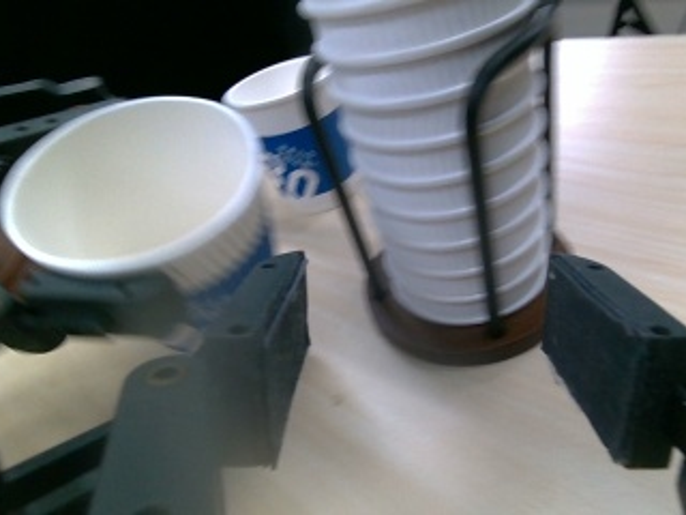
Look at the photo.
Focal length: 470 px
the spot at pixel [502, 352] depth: 198 mm
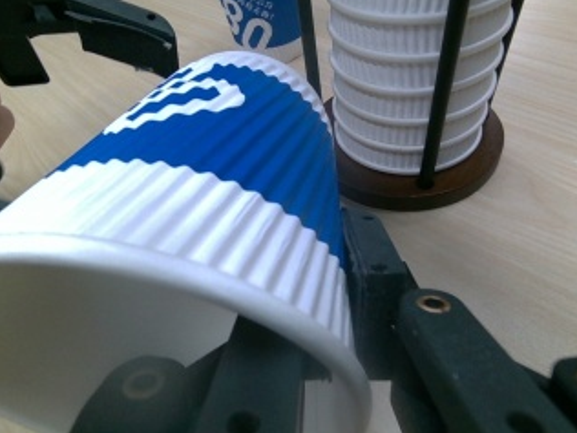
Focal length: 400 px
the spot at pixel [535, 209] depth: 188 mm
